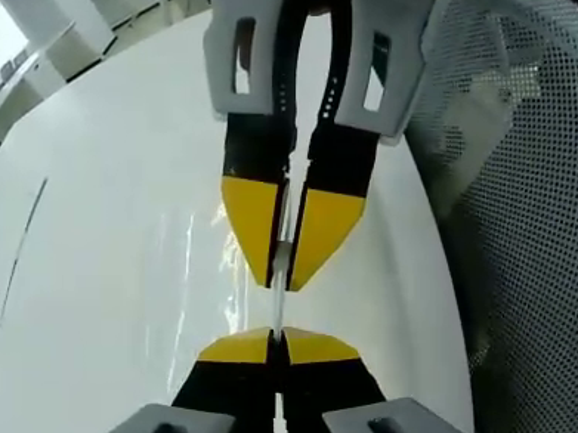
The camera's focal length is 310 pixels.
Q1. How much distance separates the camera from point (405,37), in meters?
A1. roughly 0.087 m

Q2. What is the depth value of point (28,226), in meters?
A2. roughly 0.416 m

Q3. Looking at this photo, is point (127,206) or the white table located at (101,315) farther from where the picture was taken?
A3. point (127,206)

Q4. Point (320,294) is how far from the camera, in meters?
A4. roughly 0.231 m

